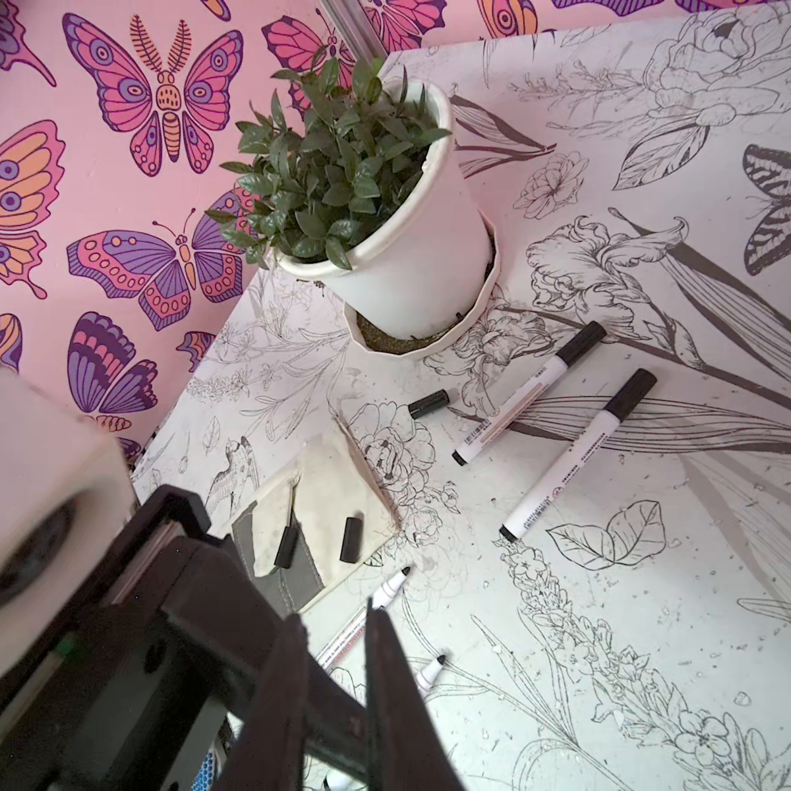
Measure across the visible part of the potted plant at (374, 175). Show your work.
Physical span ~ 15.5 cm
Opposite edges: (320, 280), (424, 82)
Span in pixels = sqrt((424 - 320)**2 + (280 - 82)**2) = 224 px
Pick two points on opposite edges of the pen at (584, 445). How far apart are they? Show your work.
Physical span ~ 13.7 cm
Opposite edges: (505, 537), (648, 372)
Span in pixels = sqrt((648 - 505)**2 + (537 - 372)**2) = 218 px
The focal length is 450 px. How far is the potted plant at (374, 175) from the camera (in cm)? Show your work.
Depth = focal length * physical span / span in pixels = 450 * 15.5 / 224 = 31.1 cm
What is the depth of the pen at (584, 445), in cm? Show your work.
Depth = focal length * physical span / span in pixels = 450 * 13.7 / 218 = 28.3 cm
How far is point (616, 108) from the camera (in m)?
0.385
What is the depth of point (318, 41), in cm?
65.4
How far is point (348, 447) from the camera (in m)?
0.424
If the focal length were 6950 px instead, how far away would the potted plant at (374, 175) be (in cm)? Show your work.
Depth = focal length * physical span / span in pixels = 6950 * 15.5 / 224 = 480.9 cm
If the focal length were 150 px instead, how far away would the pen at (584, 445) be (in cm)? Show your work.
Depth = focal length * physical span / span in pixels = 150 * 13.7 / 218 = 9.4 cm
